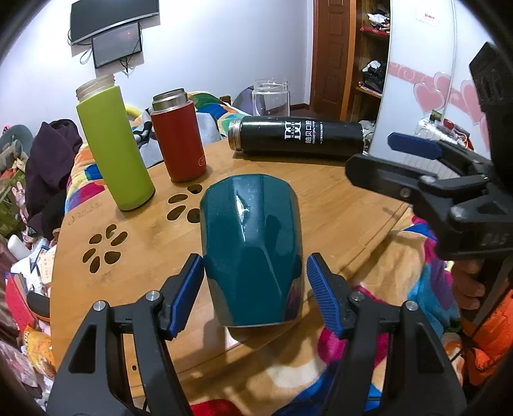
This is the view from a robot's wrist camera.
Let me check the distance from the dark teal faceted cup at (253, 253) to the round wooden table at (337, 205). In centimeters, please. 15.6cm
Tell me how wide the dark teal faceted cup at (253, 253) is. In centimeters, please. 5.8cm
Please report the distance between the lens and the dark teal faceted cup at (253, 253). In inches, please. 3.8in
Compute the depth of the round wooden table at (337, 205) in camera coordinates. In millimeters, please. 217mm
